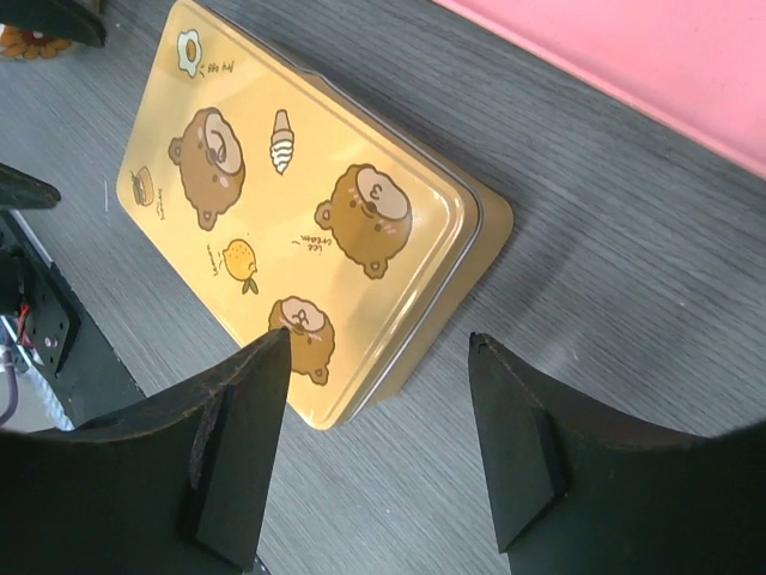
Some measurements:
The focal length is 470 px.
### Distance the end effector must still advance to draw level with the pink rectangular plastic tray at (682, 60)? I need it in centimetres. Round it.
8 cm or so.

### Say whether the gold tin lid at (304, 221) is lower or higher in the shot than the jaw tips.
The gold tin lid at (304, 221) is higher in the shot.

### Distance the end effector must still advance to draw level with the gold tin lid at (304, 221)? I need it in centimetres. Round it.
6 cm or so.

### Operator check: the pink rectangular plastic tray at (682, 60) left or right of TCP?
right

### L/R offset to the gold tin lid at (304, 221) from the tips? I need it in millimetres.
29 mm to the left, roughly.

